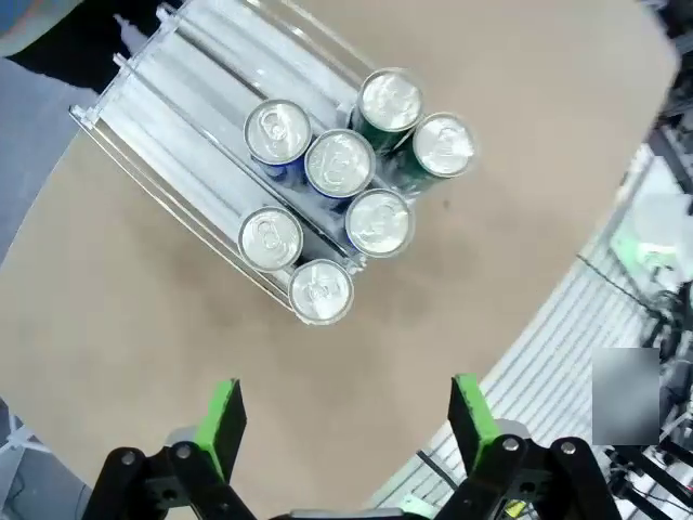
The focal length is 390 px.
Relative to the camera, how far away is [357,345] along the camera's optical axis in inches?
17.46

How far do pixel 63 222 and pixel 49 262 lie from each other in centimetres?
5.7

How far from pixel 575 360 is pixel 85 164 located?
841 mm

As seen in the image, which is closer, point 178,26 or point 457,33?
point 178,26

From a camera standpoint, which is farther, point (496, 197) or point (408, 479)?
point (408, 479)

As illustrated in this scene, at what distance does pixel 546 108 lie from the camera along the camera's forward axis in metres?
0.44

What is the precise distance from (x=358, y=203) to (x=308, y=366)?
0.23 m

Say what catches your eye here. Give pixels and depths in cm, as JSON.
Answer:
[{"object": "dispenser", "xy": [196, 98], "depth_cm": 39.4}]

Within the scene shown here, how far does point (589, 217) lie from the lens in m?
0.46

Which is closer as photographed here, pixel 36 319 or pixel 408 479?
pixel 36 319

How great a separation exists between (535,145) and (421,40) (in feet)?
0.64

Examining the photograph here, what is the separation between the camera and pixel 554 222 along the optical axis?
1.496 ft

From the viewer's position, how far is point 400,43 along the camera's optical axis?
1.365ft

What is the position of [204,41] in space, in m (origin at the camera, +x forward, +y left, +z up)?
(0.389, 0.170, 0.261)

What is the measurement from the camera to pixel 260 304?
1.406 ft

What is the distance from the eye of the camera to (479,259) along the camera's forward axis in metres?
0.45

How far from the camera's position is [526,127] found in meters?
0.44

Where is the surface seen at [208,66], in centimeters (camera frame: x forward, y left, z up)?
(39.2, 16.1, 22.6)
